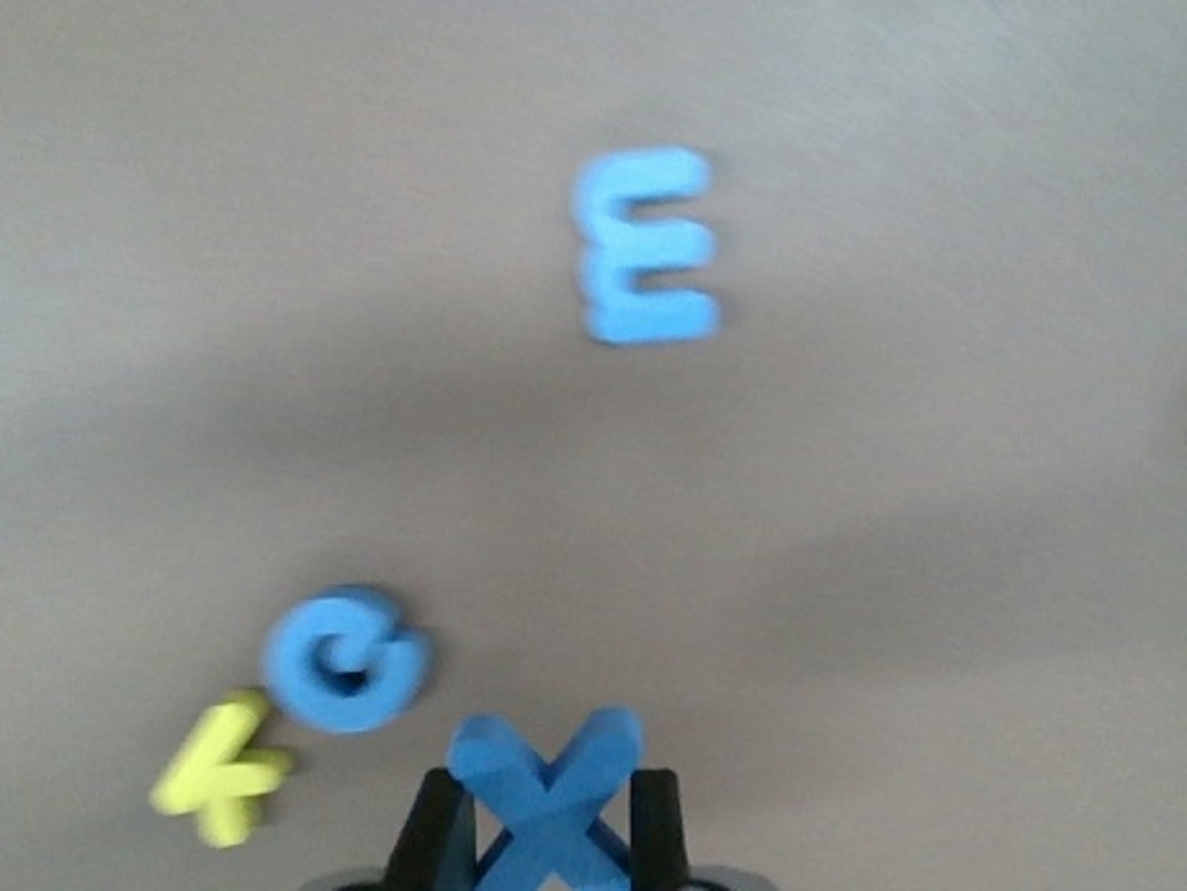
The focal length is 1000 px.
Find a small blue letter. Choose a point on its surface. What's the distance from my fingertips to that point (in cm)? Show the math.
Where the fingertips would meet: at (550, 820), depth ≈ 16.4 cm
Small blue letter: at (619, 181), depth ≈ 19.5 cm
Forward = object depth − fingertip depth = 19.5 − 16.4 = 3.1 cm
Right of the fingertips ≈ 1.1 cm
Down from the fingertips ≈ -11.4 cm
Total distance = √(forward² + right² + down²) = √(3.1² + 1.1² + (-11.4)²) = 11.9 cm
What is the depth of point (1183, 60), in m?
0.188
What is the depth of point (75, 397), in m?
0.218
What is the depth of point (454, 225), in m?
0.204
